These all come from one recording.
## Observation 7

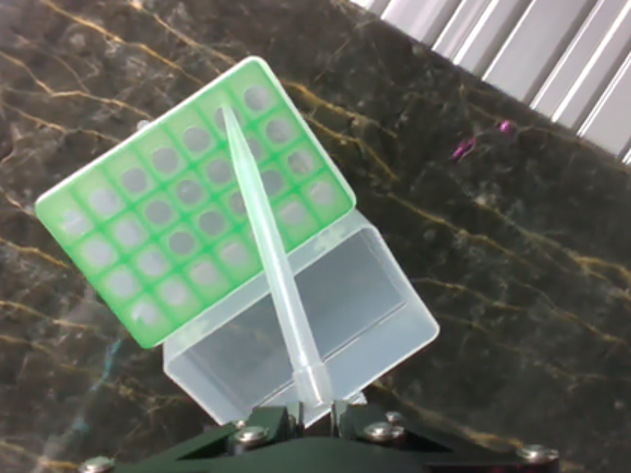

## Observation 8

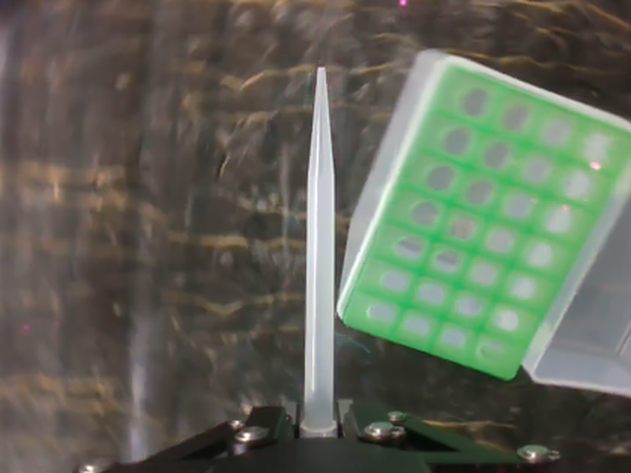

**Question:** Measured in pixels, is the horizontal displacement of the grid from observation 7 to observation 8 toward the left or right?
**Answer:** right

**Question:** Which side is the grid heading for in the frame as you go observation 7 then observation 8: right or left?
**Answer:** right

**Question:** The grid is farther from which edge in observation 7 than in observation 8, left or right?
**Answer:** right

